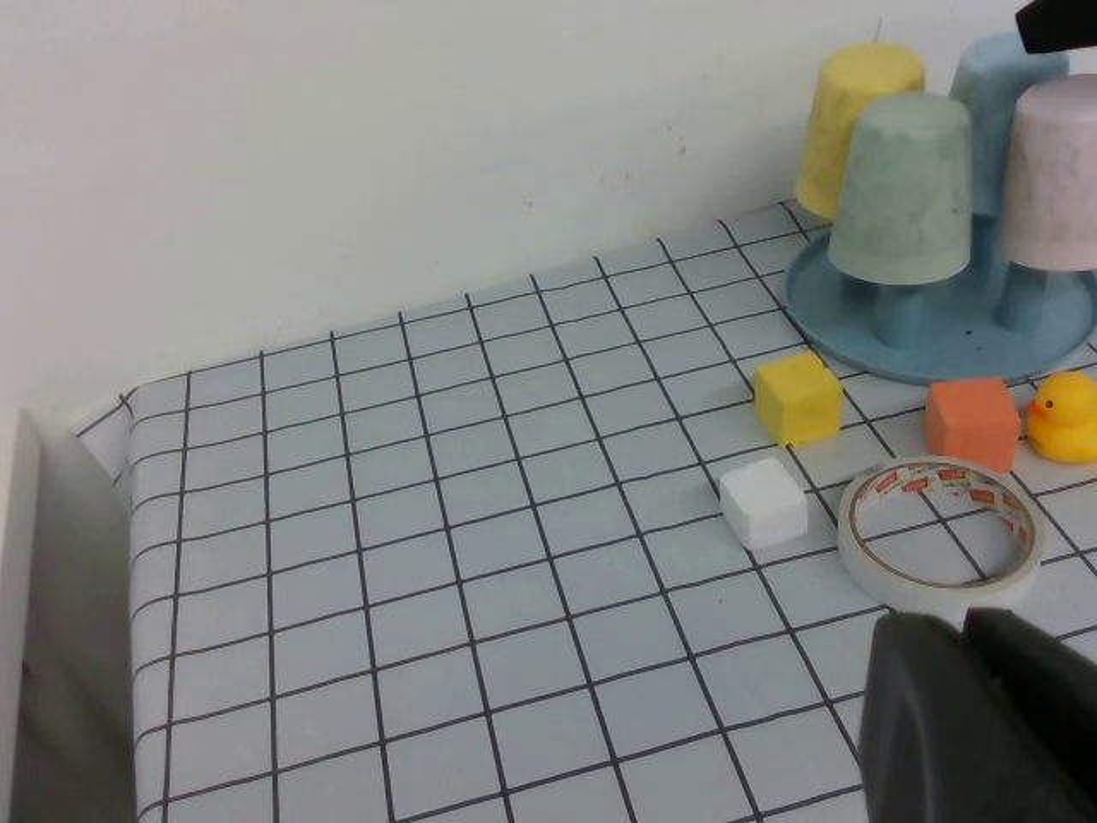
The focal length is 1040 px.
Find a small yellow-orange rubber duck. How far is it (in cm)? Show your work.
Pixel: (1065, 407)
Opposite edges: (1061, 372), (1061, 462)
Apparent size = 462 - 372 = 90 px
Physical size: about 4.5 cm
Distance = focal length * physical size / apparent size = 1040 * 4.5 / 90 = 52.0 cm
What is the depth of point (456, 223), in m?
0.70
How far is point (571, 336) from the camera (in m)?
0.68
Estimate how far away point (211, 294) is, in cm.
67.6
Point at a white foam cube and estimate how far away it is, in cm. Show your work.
Pixel: (763, 504)
Opposite edges: (751, 465), (776, 542)
Apparent size = sqrt((776 - 751)^2 + (542 - 465)^2) = 81 px
Physical size: about 4.0 cm
Distance = focal length * physical size / apparent size = 1040 * 4.0 / 81 = 51.4 cm
